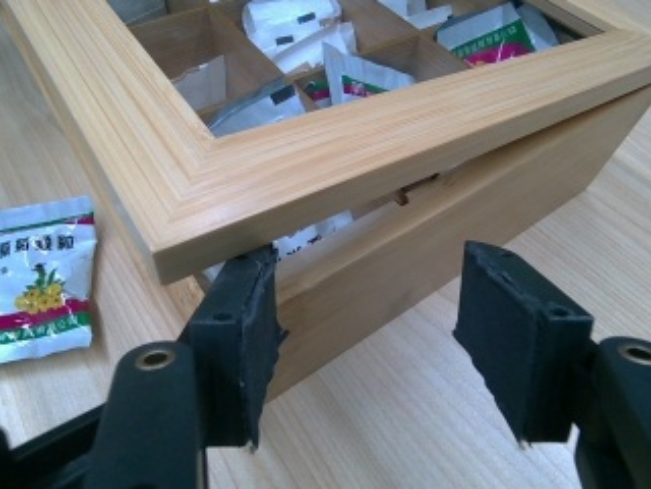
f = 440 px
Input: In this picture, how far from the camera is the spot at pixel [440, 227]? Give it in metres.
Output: Approximately 0.152 m.
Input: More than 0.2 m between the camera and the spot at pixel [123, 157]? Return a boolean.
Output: false
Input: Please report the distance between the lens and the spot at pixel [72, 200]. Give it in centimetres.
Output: Looks like 21.0 cm.
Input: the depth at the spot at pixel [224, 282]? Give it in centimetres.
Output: It's 8.0 cm away.
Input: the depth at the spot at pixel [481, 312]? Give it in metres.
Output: 0.088 m or so.
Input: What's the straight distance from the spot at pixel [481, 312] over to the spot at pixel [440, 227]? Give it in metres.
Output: Close to 0.067 m.
